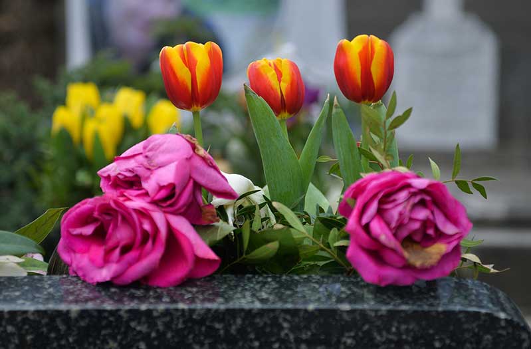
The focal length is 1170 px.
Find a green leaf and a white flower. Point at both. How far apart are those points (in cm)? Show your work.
Green leaf: pixel (274, 153), depth ≈ 99.4 cm
White flower: pixel (246, 201), depth ≈ 101.4 cm
Difference in the image plane ≈ 4.8 cm
Depth difference = 101.4 - 99.4 = 2.0 cm
Distance = sqrt(difference in the image plane^2 + depth difference^2) = sqrt(4.8^2 + 2.0^2) = 5.2 cm
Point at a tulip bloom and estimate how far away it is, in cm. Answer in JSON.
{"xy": [192, 74], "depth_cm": 98.0}
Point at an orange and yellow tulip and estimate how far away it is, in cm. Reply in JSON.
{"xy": [363, 68], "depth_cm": 96.7}
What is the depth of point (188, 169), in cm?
89.6
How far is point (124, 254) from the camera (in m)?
0.892
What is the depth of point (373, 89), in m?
0.974
